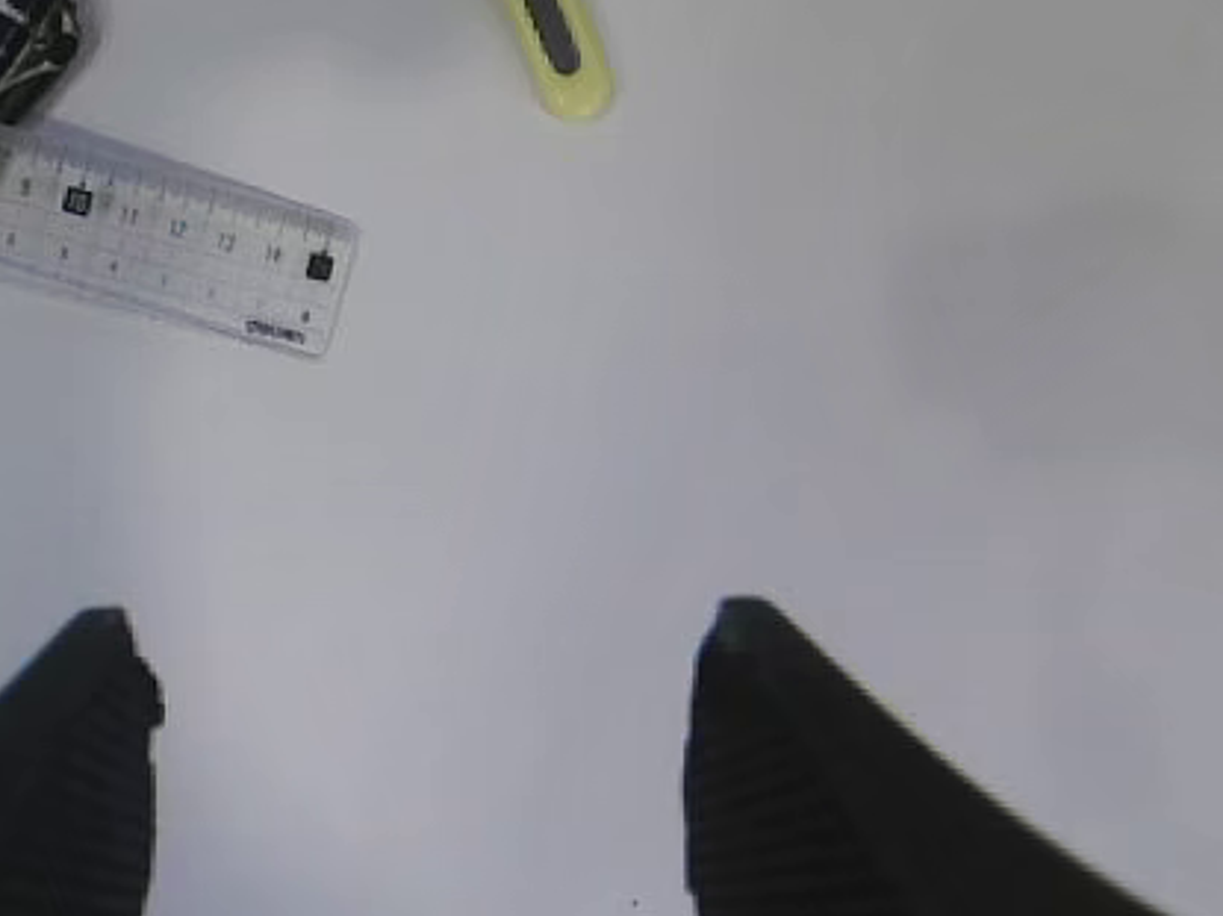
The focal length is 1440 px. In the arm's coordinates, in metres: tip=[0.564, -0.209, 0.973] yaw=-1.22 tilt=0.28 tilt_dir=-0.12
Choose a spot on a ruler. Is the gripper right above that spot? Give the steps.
Ruler: at (142, 234)
Spot straight below the gripper: (284, 312)
Offset right in the image ≈ -0.028 m
Offset up in the image ≈ 0.017 m
Image right, in the arm's axes = (cos(yaw), sin(yaw)) = (cos(-1.22), sin(-1.22)) = (0.344, -0.939)
Image up, in the arm's axes = (-sin(yaw), cos(yaw)) = (0.939, 0.344)
Move = offset right × image right + offset up × image up = -0.028 × (0.344, -0.939) + 0.017 × (0.939, 0.344) = (0.006, 0.032) m
Target = tip + move = (0.564, -0.209) + (0.006, 0.032) = (0.570, -0.177) m
Length of the move = √(0.006² + 0.032²) = 0.033 m
Lined up (within 0.02 m)? 0.033 ≥ 0.02, so no
